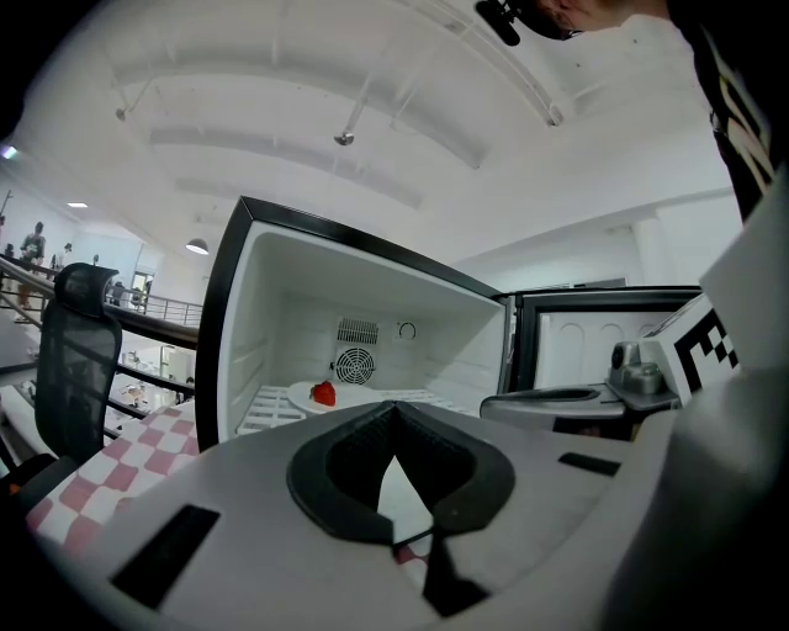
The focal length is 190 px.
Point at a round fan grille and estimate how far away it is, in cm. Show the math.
Location: (354, 366)
Edges: (335, 366), (374, 366)
Apparent size = 374 - 335 = 39 px
Real size ~ 7.9 cm
Depth = focal length * real size / apparent size = 190 * 7.9 / 39 = 38.5 cm
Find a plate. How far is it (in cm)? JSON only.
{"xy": [351, 394], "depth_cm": 31.8}
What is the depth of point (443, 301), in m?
0.294
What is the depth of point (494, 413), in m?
0.127
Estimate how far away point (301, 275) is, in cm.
24.1
